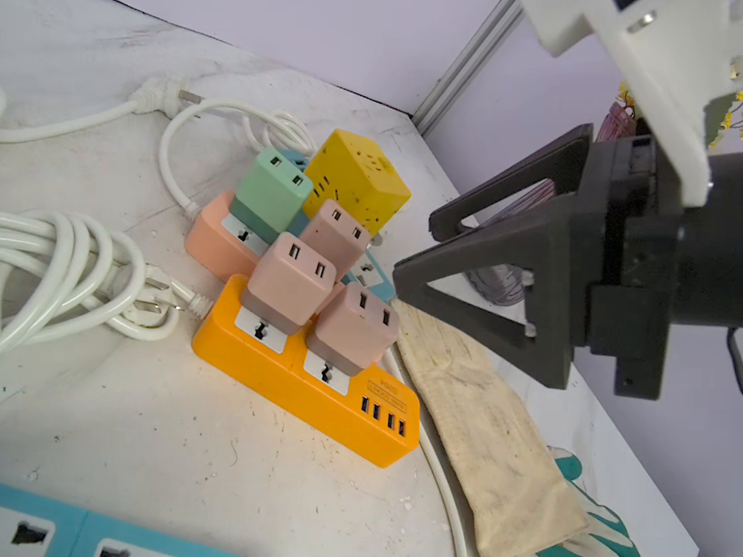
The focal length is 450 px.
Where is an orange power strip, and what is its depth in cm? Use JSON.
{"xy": [366, 411], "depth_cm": 29.0}
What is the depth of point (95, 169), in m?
0.307
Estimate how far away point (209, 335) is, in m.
0.264
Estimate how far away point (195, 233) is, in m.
0.305
